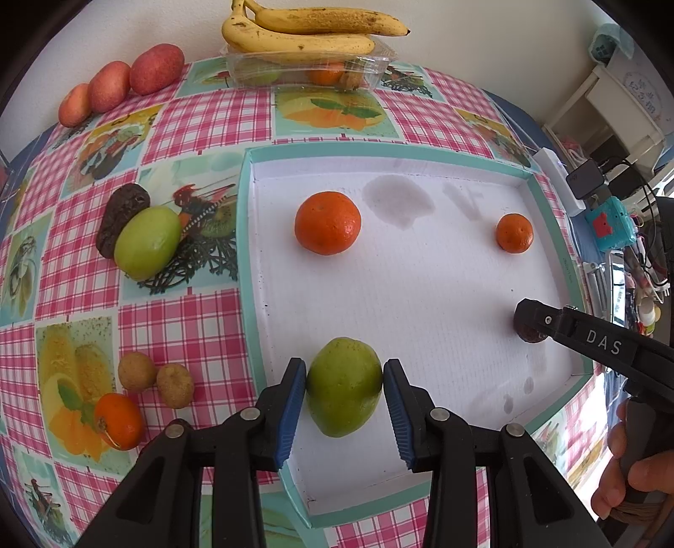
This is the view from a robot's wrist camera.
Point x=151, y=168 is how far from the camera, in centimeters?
Its depth is about 15.5 cm.
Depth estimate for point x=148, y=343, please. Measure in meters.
About 0.130 m from the camera.
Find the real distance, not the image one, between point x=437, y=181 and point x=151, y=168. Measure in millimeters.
Close to 252 mm.
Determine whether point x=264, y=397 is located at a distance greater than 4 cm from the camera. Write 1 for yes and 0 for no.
1
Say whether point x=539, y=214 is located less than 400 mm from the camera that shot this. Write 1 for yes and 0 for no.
1
